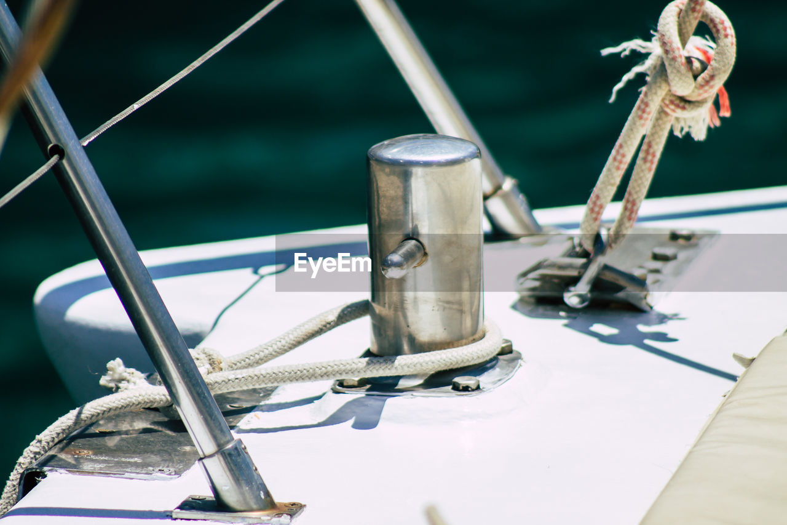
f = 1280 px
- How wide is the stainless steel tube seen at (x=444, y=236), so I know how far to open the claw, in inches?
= 3.1
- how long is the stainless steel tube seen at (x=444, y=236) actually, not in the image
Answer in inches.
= 5.9
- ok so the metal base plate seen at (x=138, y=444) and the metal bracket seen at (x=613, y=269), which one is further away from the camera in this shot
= metal bracket
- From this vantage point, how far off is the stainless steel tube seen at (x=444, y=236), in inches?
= 34.7
